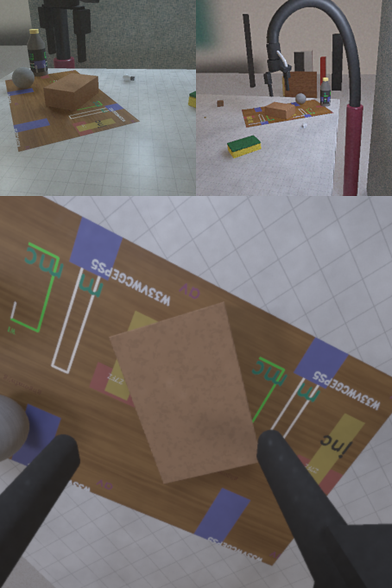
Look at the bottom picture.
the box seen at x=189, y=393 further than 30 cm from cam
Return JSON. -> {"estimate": false}
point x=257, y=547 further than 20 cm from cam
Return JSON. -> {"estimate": true}
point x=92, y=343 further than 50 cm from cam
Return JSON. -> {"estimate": false}
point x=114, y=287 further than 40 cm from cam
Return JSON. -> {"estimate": false}
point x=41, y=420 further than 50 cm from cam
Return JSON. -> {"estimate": false}
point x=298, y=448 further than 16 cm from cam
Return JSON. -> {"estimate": true}
